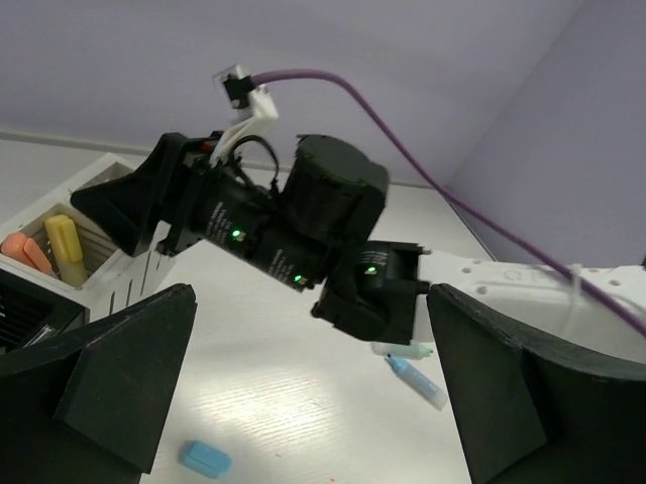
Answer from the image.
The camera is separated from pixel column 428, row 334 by 30.6 cm.
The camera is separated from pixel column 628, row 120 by 73.6 cm.
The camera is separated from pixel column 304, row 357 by 52.0 cm.
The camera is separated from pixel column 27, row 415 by 6.8 cm.
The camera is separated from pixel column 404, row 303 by 29.0 cm.
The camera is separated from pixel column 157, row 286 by 49.8 cm.
